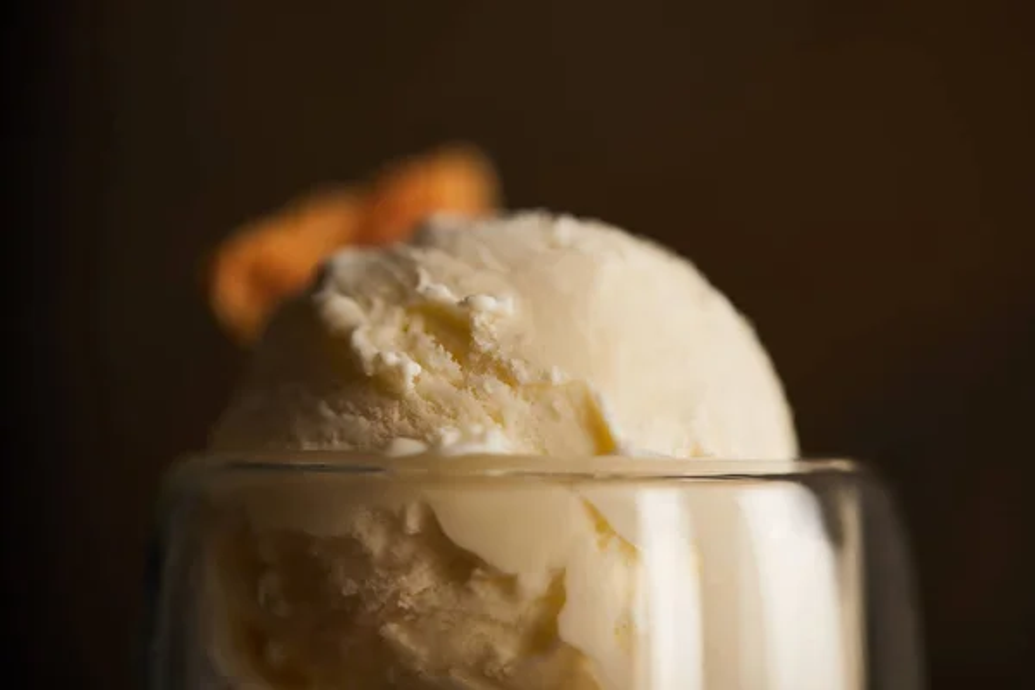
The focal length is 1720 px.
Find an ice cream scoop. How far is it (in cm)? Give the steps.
Position in the image: (514, 352)
Edge pixels: (261, 347), (763, 352)
Span in pixels = √((763 − 261)² + (352 − 347)²) = 502 px
Physical span ≈ 5.3 cm
Depth = focal length × physical span ÷ span in pixels = 1720 × 5.3 ÷ 502 = 18.2 cm
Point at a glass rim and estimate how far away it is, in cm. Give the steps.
Position in the image: (509, 466)
Edge pixels: (178, 466), (866, 471)
Span in pixels = √((866 − 178)² + (471 − 466)²) = 688 px
Physical span ≈ 6.3 cm
Depth = focal length × physical span ÷ span in pixels = 1720 × 6.3 ÷ 688 = 15.8 cm
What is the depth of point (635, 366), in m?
0.178
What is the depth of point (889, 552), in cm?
17.8
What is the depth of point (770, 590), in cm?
16.1
